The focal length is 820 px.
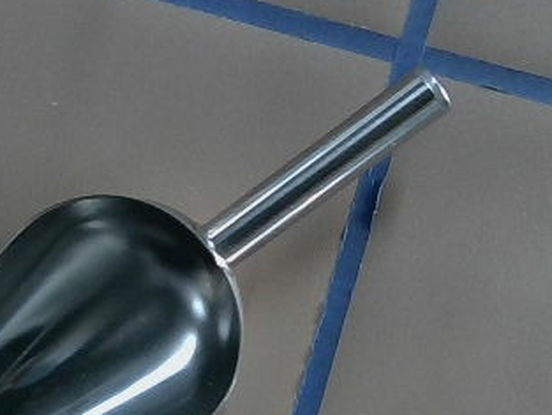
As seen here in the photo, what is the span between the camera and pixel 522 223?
334 millimetres

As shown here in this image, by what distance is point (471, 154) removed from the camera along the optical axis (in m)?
0.334

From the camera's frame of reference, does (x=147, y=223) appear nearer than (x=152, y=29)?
Yes

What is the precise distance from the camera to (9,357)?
0.301m

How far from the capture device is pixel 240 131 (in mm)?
332

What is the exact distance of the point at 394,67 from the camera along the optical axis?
1.098 feet

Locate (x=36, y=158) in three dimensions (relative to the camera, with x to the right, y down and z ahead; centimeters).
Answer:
(-9.8, -2.0, 32.9)

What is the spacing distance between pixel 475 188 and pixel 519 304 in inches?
1.96

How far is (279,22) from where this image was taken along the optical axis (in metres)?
0.334

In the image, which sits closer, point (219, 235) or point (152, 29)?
point (219, 235)

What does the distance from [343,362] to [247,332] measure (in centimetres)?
4.0

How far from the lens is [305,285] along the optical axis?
0.330m

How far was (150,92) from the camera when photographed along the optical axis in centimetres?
33.1

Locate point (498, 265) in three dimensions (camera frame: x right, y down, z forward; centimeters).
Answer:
(8.9, 2.4, 33.3)

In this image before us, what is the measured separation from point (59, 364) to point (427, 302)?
14.8cm

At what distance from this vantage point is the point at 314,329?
32.9 centimetres

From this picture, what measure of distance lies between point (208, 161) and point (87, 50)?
0.067 metres

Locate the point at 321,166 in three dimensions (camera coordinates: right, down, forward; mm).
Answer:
(15, -14, 281)

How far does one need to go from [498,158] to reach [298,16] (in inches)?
3.83

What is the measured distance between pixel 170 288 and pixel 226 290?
0.092ft

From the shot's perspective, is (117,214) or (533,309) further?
(533,309)
